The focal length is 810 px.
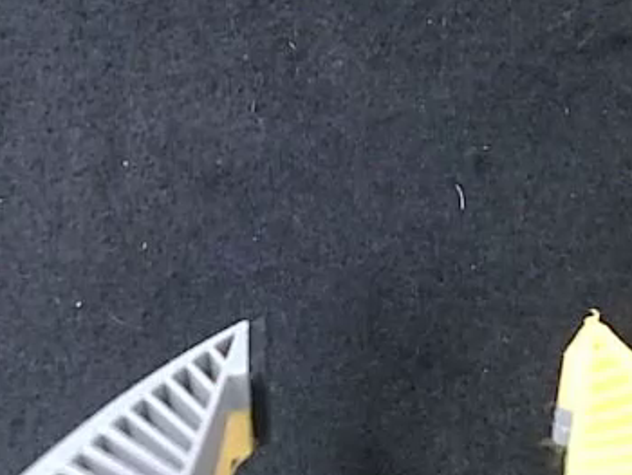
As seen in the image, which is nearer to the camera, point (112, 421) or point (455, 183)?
point (112, 421)

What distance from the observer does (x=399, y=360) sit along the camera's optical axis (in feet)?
0.499

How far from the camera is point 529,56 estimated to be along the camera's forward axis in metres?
0.167

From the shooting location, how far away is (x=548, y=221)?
157 millimetres

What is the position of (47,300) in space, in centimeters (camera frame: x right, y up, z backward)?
(-5.3, -1.2, -16.1)

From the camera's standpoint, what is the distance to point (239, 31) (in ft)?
0.574

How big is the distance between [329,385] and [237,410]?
0.033 meters

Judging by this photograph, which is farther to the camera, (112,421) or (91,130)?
(91,130)

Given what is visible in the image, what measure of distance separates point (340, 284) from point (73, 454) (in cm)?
6.7

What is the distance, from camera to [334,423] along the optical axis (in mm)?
150

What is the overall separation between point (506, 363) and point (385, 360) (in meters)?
0.022

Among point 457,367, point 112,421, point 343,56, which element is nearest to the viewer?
point 112,421

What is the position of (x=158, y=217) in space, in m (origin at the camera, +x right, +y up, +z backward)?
(-0.032, 0.004, -0.164)

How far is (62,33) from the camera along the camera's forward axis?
17.9cm

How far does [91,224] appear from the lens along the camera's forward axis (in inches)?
6.51

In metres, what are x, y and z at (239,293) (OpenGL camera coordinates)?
(-0.015, -0.011, -0.158)

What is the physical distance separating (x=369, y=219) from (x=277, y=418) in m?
0.042

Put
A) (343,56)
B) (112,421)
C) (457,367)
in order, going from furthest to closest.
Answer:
1. (343,56)
2. (457,367)
3. (112,421)

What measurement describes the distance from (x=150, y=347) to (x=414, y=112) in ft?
0.230

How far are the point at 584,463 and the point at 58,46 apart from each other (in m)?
0.137

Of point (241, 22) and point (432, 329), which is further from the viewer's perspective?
point (241, 22)

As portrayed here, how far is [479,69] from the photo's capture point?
167mm

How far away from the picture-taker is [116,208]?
16.6cm
